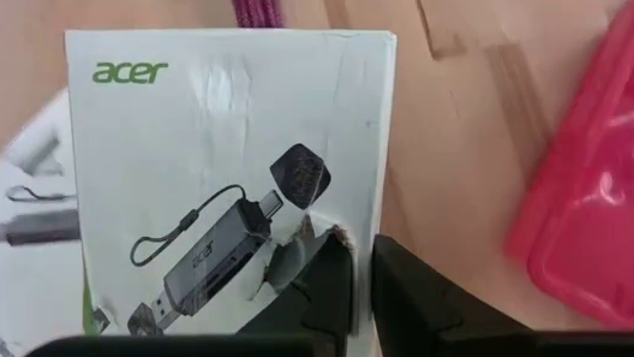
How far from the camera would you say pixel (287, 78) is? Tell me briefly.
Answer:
Close to 94 mm.
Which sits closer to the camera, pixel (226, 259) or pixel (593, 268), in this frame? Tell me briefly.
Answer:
I'd say pixel (226, 259).
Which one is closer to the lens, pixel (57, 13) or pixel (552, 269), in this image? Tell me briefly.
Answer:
That would be pixel (552, 269).
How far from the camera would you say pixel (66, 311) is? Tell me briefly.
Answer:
The depth is 170 mm.
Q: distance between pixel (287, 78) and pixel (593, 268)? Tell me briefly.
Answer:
Somewhere around 157 mm.
